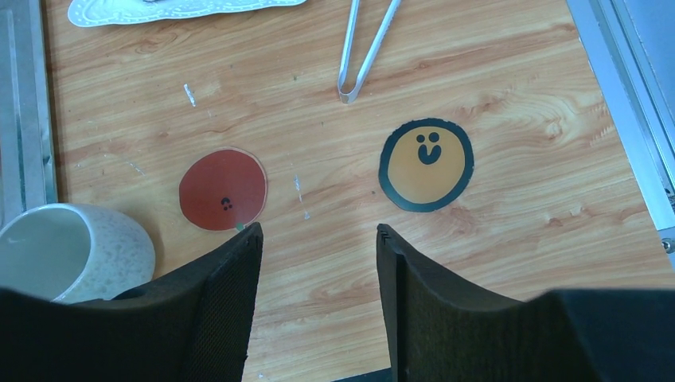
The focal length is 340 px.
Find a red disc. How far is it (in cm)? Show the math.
Position in the image: (224, 183)
Edges: (180, 201), (265, 179)
Size in the image = √((265 − 180)² + (201 − 179)²) = 88 px
Physical size ≈ 8.6 cm
Depth = focal length × physical size / size in the image = 340 × 8.6 / 88 = 33.2 cm
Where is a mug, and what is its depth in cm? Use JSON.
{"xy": [76, 248], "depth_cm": 29.8}
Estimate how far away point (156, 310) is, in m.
0.061
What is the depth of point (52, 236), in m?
0.279
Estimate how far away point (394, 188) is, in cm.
31.4
